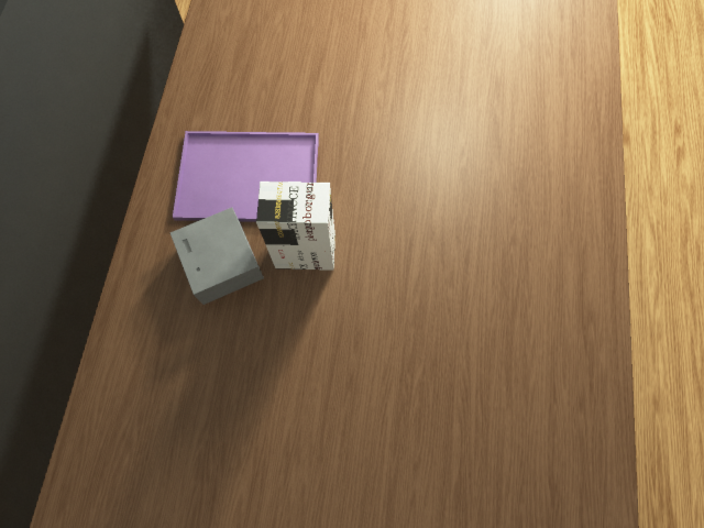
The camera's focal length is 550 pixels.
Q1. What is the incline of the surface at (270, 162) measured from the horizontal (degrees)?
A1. 0°

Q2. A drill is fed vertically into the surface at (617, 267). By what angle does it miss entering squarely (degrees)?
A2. 0°

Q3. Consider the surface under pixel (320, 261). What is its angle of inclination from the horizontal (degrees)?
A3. 90°

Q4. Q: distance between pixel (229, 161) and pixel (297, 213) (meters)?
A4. 0.32m

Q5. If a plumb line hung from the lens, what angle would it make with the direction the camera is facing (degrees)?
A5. 20°

